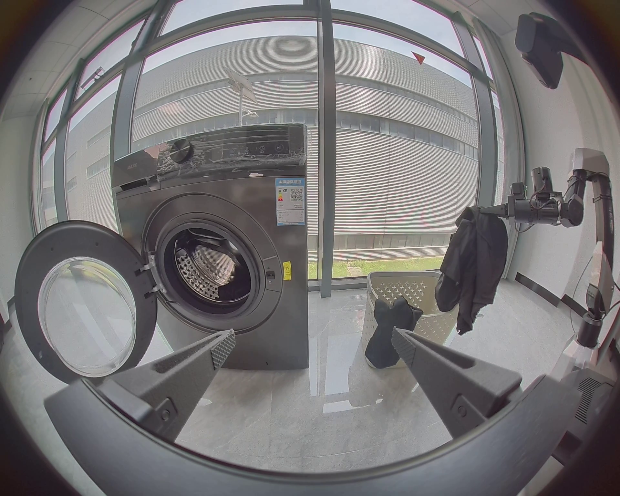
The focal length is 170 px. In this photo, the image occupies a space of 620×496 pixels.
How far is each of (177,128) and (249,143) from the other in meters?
1.023

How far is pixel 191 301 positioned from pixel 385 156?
49.23 inches

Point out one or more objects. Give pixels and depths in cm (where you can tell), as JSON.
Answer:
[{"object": "basket", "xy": [414, 294], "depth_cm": 70.3}, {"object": "drum", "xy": [209, 267]}]

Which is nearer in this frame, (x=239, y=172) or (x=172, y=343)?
(x=239, y=172)

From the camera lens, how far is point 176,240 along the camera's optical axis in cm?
42.9

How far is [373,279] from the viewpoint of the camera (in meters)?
0.694

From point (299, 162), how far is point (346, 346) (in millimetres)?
779

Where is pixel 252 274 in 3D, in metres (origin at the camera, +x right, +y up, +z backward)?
(-0.154, -0.072, -0.432)

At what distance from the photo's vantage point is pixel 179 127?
30.12 inches

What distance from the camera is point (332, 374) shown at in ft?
1.907

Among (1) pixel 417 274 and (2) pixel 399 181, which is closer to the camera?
(1) pixel 417 274

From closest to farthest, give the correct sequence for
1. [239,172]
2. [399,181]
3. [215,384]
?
[239,172], [215,384], [399,181]

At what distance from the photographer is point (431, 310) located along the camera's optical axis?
66.4 centimetres

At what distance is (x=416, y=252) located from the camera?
1234 millimetres

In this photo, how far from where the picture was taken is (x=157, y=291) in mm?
423

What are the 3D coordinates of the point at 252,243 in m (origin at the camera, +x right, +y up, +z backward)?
(-0.141, 0.011, -0.405)

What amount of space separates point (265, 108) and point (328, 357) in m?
1.349

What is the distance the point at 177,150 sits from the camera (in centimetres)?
29.6
